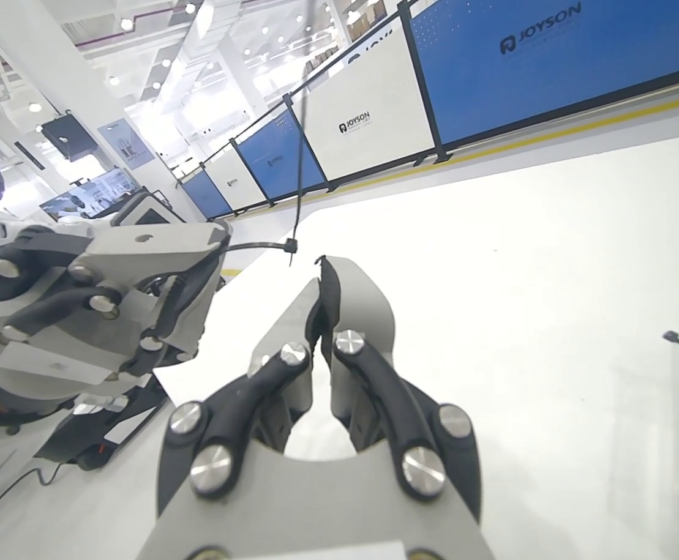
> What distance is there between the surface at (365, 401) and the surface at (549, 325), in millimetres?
approx. 220 mm
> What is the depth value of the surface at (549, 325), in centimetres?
approx. 22.4 cm
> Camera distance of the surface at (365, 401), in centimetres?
approx. 8.1 cm
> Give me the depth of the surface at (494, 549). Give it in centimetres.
approx. 14.6 cm
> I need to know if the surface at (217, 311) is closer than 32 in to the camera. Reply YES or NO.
YES
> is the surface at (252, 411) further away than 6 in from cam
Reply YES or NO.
NO
